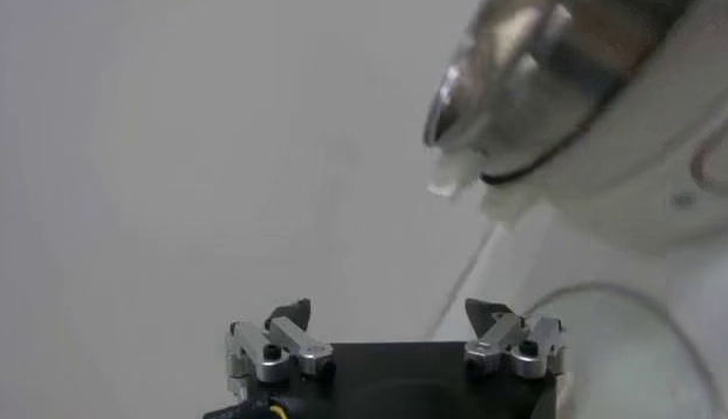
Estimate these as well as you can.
**Question:** 50 cm — is the point at 667,20 closer than that to the camera?
**Answer:** Yes.

**Question:** camera to the point at 603,120 distance pls
[centimetres]
**Answer:** Approx. 24.7 cm.

**Question:** Tell me how far into the scene the point at 627,301 sits, measured from the camera. [centimetres]
**Answer:** Approx. 33.8 cm.

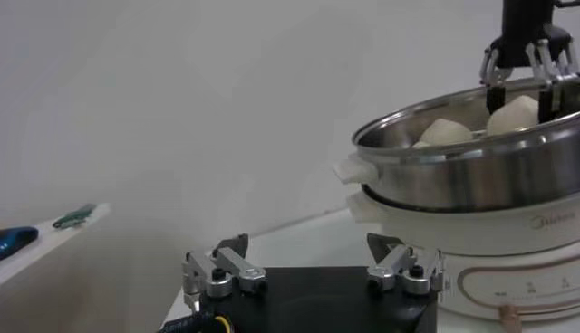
**Question:** 30 cm — is the point at 177,142 closer than that to the camera?
**Answer:** No.

**Question:** camera to the point at 473,261 distance pls
[centimetres]
**Answer:** Approx. 31.3 cm.

**Question:** Tell me how far into the scene the point at 336,142 sits, measured from the camera. [centimetres]
**Answer:** Approx. 69.1 cm.

